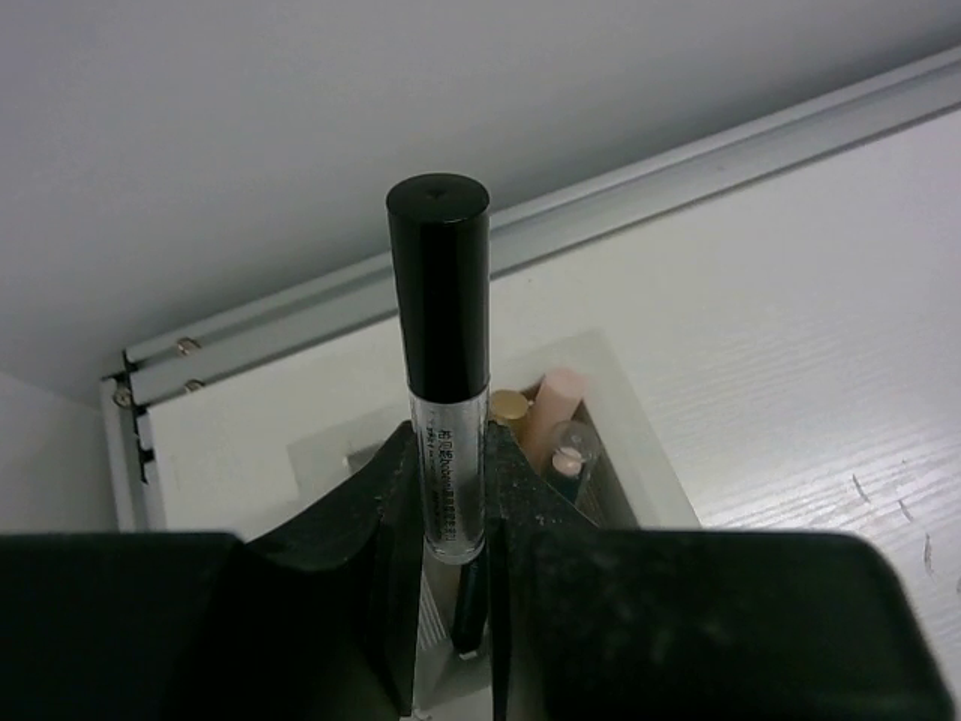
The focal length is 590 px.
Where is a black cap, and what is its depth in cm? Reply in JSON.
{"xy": [436, 211], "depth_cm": 8.0}
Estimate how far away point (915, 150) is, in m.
0.350
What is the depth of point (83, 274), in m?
0.328
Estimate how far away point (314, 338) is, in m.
0.354
